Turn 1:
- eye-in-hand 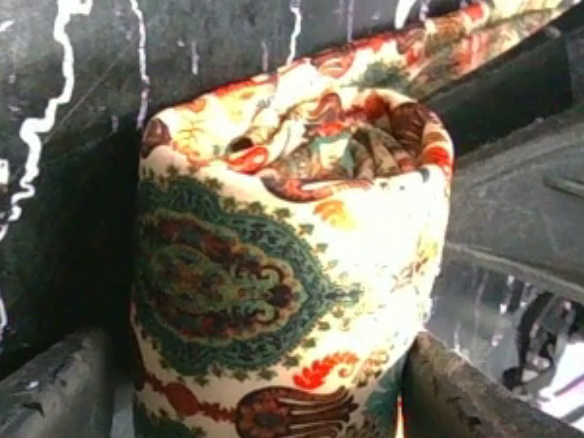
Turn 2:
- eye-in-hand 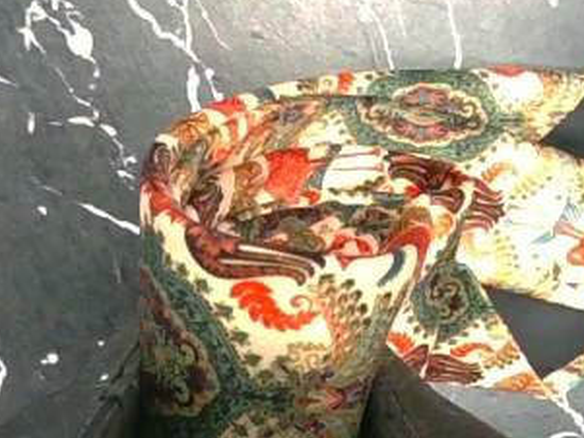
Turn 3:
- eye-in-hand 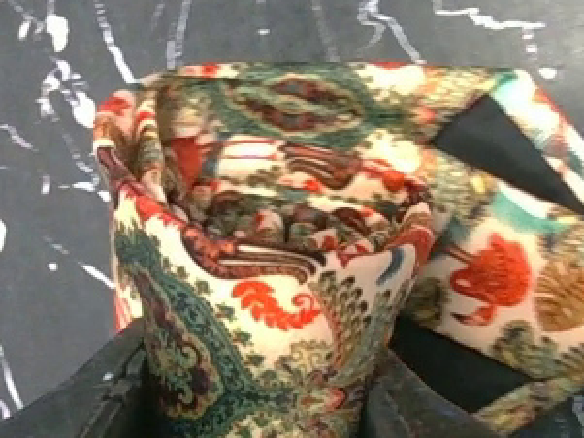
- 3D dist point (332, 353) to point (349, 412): 0.5 inches
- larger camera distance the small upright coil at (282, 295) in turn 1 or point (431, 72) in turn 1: Point (431, 72) in turn 1
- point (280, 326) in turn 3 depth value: 4.0 inches
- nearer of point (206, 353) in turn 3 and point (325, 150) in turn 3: Point (206, 353) in turn 3
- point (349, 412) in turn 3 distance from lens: 4.4 inches
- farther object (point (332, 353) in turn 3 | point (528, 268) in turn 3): Point (528, 268) in turn 3
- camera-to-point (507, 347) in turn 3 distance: 6.5 inches
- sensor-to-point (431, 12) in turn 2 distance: 8.0 inches
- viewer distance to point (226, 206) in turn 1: 4.5 inches
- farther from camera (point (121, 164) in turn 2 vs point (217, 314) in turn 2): Point (121, 164) in turn 2
